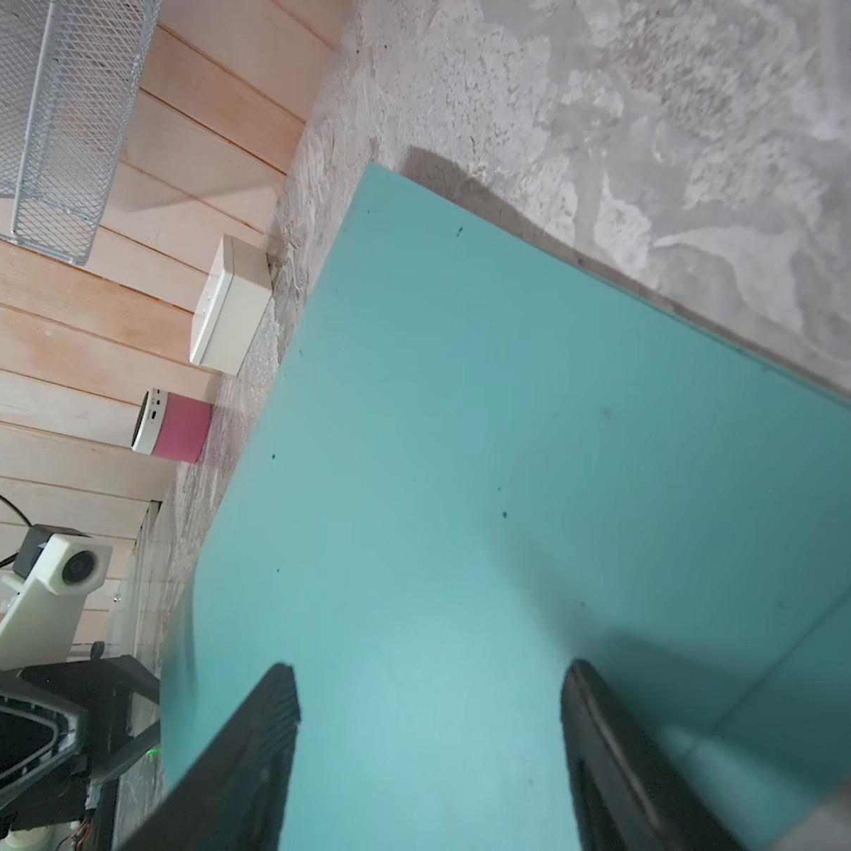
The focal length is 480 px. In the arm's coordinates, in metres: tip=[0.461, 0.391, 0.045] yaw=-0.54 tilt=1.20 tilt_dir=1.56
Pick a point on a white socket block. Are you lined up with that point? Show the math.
White socket block: at (238, 288)
Spot straight below the gripper: (523, 686)
Error right in the image ~ -0.245 m
Error up in the image ~ 0.267 m
Image right, in the arm's axes = (cos(yaw), sin(yaw)) = (cos(-0.54), sin(-0.54)) = (0.858, -0.514)
Image up, in the arm's axes = (-sin(yaw), cos(yaw)) = (0.514, 0.858)
Move = error right * image right + error up * image up = -0.245 * (0.858, -0.514) + 0.267 * (0.514, 0.858) = (-0.073, 0.355) m
Target = tip + move = (0.461, 0.391) + (-0.073, 0.355) = (0.388, 0.746) m
Length of the move = sqrt((-0.073)**2 + 0.355**2) = 0.362 m
Lined up (within 0.02 m)? 0.362 >= 0.02, so no
